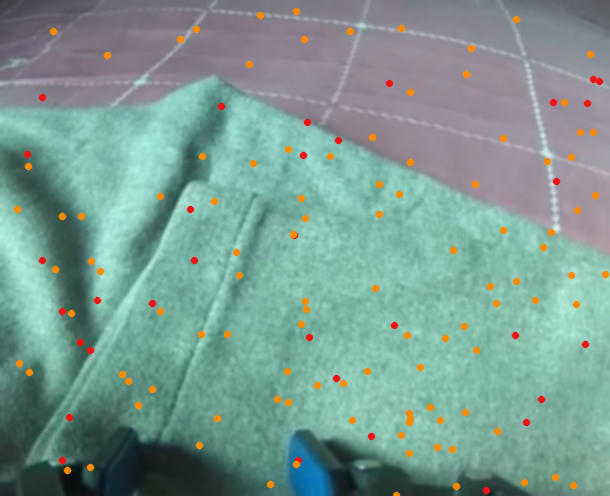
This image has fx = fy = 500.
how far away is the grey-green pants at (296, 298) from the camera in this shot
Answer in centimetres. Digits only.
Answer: 20.7
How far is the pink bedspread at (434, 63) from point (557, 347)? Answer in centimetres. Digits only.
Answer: 29.5
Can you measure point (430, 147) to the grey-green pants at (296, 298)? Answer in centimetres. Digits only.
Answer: 16.4
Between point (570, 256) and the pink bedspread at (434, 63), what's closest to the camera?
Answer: point (570, 256)
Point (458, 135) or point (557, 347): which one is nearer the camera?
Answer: point (557, 347)
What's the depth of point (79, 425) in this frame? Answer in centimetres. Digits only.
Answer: 14.7
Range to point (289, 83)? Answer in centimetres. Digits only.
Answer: 37.8
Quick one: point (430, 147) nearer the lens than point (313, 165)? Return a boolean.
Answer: False
